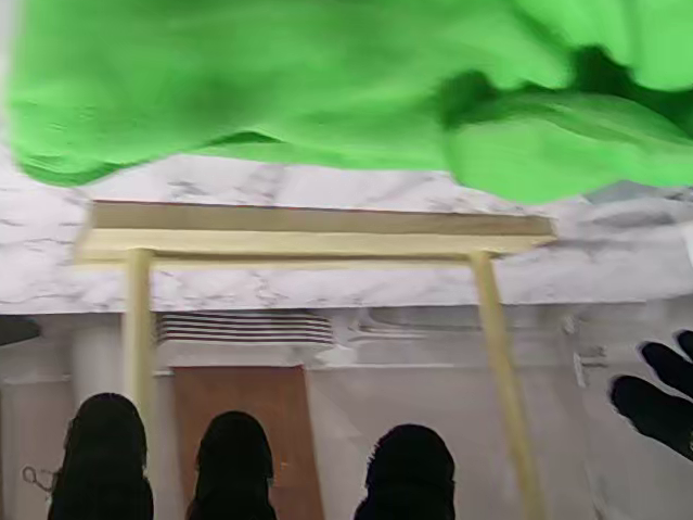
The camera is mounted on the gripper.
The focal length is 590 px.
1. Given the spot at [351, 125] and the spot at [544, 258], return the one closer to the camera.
The spot at [351, 125].
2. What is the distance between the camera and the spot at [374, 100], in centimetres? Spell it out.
Twenty-three centimetres.
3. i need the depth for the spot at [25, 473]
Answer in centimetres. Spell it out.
Forty-six centimetres.
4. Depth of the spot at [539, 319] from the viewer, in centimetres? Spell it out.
Ninety-eight centimetres.
